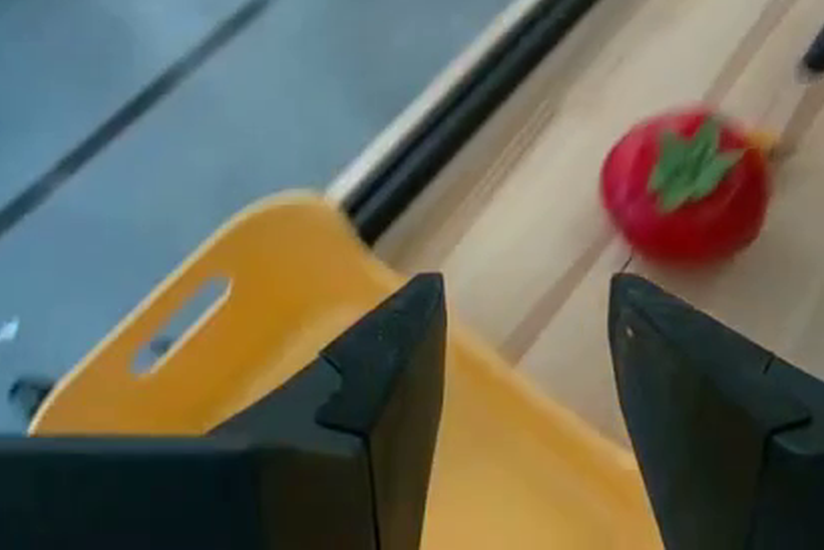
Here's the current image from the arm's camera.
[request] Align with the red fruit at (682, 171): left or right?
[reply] Right.
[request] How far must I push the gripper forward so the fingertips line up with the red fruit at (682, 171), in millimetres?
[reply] 143 mm.
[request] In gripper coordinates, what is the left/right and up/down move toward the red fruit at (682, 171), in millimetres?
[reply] 70 mm to the right, then 22 mm down.
